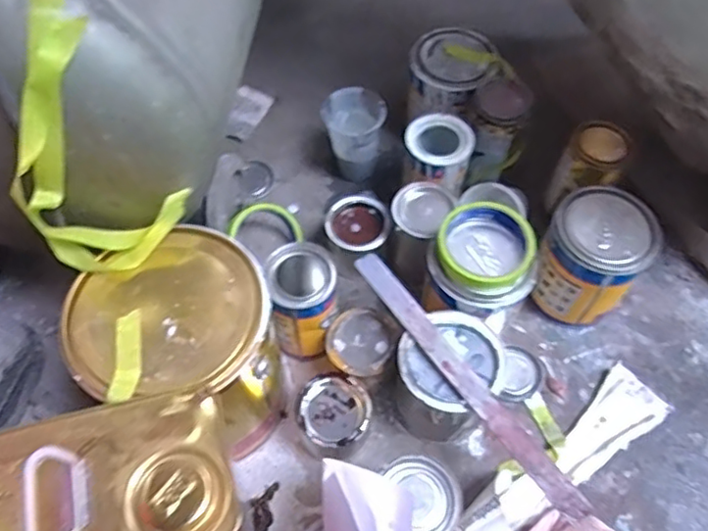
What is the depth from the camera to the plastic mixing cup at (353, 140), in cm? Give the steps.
Edge pixels: (354, 86), (354, 182)
Physical size across the view ≈ 12.3 cm
Size in pixels = 182 − 86 = 96 px
Focal length ≈ 610 px
Distance from the camera = focal length × physical size ÷ size in pixels = 610 × 12.3 ÷ 96 = 78.2 cm
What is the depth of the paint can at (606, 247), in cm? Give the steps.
Edge pixels: (640, 199), (542, 312)
Physical size across the view ≈ 16.4 cm
Size in pixels = √((640 − 542)² + (312 − 199)²) = 150 px
Distance from the camera = focal length × physical size ÷ size in pixels = 610 × 16.4 ÷ 150 = 66.7 cm
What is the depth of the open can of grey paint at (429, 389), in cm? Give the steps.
Edge pixels: (446, 310), (446, 441)
Physical size across the view ≈ 13.1 cm
Size in pixels = 441 − 310 = 131 px
Distance from the camera = focal length × physical size ÷ size in pixels = 610 × 13.1 ÷ 131 = 61.0 cm
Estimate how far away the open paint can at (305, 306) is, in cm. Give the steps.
Edge pixels: (293, 242), (315, 357)
Physical size across the view ≈ 12.5 cm
Size in pixels = √((315 − 293)² + (357 − 242)²) = 117 px
Distance from the camera = focal length × physical size ÷ size in pixels = 610 × 12.5 ÷ 117 = 65.2 cm
